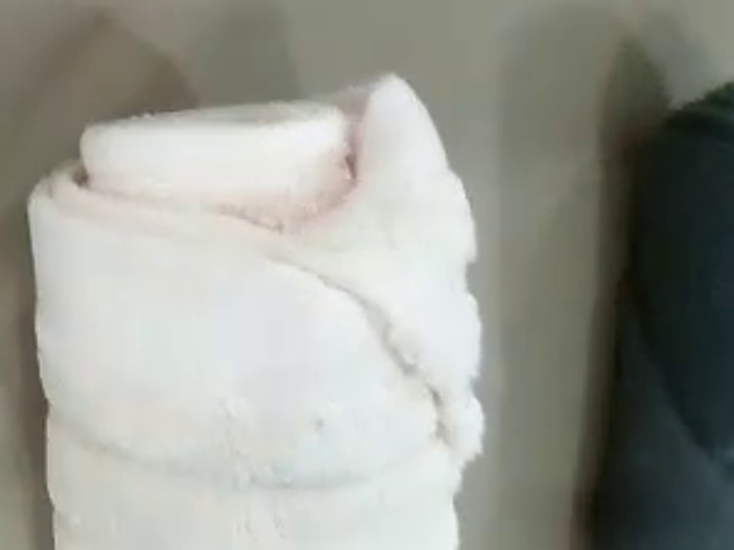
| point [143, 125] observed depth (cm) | 14 |
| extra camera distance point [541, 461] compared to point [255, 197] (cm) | 14 |
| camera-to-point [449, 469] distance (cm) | 15 |
